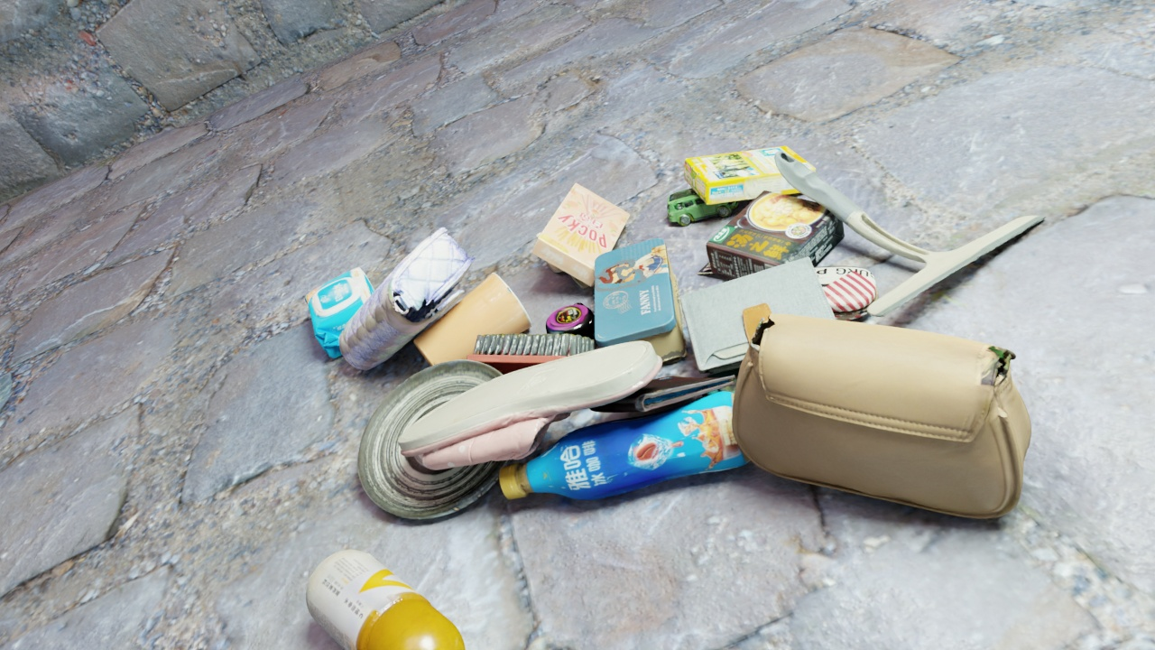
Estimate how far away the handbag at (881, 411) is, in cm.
60.6
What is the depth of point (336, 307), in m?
1.08
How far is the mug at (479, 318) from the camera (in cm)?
96.2
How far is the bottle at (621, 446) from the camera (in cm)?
71.9
